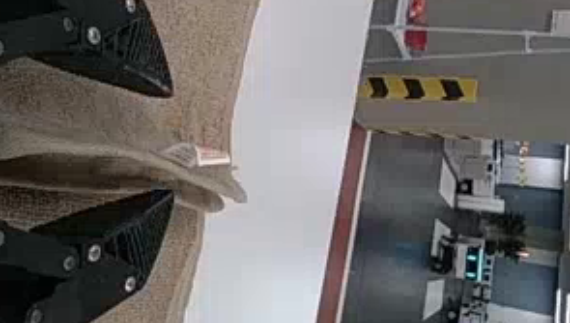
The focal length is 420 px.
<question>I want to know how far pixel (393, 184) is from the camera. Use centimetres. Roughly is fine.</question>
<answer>390 centimetres</answer>
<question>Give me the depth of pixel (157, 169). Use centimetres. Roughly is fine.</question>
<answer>21 centimetres</answer>
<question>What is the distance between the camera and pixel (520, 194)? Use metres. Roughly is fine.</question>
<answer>11.33 metres</answer>
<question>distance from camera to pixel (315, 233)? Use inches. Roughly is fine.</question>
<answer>18 inches</answer>
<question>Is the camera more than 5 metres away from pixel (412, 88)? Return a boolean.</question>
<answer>False</answer>
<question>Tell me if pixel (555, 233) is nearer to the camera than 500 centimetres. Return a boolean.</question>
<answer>False</answer>
